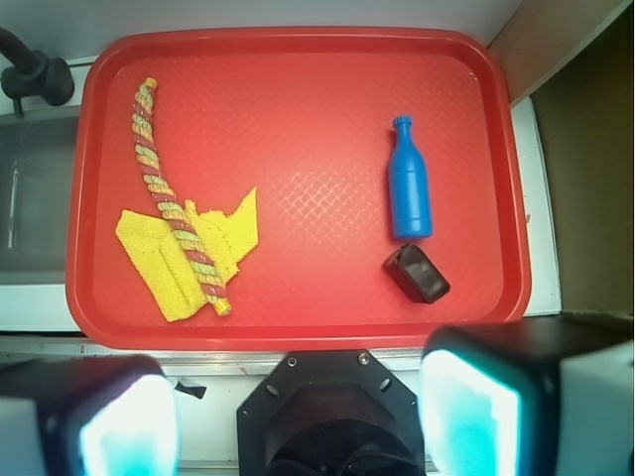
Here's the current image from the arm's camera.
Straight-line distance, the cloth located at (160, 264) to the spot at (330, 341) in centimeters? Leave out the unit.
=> 16.0
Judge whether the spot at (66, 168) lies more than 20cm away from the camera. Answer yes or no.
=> yes
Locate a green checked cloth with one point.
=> green checked cloth not visible
